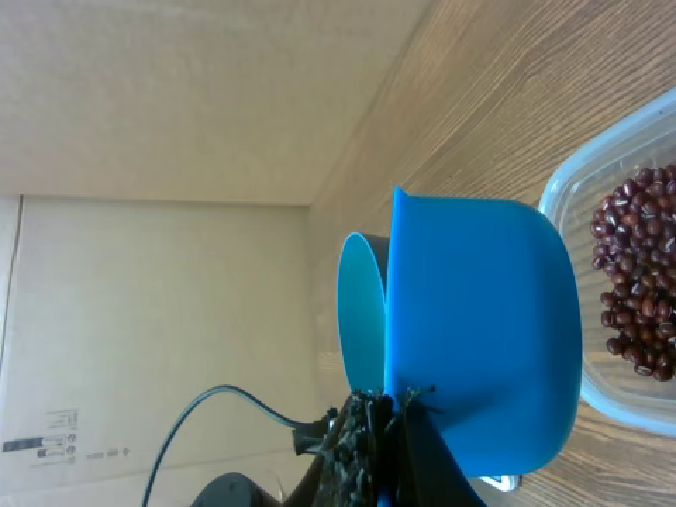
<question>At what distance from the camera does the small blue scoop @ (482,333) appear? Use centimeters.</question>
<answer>10</answer>
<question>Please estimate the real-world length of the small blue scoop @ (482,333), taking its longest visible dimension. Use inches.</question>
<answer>3</answer>
